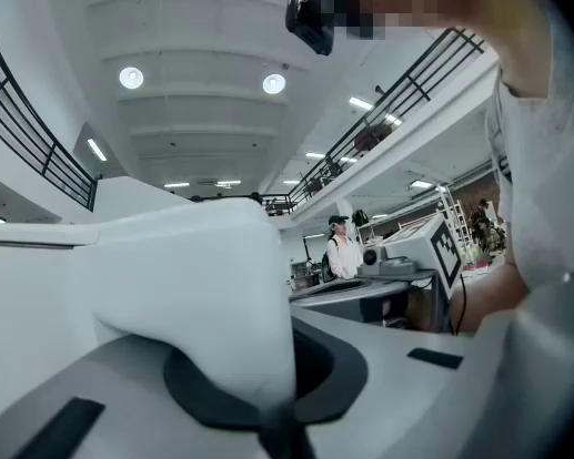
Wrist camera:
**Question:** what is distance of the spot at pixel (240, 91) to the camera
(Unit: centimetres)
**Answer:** Approximately 378.7 cm.

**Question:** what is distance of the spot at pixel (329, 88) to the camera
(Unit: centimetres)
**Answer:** Approximately 407.1 cm.

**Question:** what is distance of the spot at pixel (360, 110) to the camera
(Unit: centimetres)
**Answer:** Approximately 474.0 cm.

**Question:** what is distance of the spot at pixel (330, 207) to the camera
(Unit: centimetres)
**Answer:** Approximately 454.9 cm.

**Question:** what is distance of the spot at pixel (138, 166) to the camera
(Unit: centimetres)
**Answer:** Approximately 442.7 cm.

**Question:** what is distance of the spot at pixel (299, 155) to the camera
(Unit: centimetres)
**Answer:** Approximately 656.4 cm.

